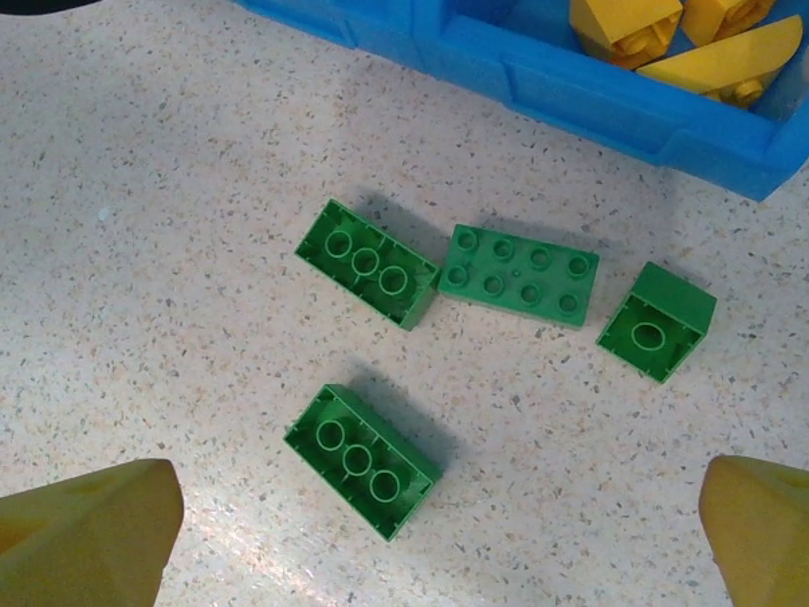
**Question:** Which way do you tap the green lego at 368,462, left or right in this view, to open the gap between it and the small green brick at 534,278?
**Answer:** Left

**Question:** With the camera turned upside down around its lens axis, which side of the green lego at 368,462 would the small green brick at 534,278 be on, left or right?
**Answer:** Left

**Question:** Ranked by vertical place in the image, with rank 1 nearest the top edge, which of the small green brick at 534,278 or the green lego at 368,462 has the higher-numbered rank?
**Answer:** The green lego

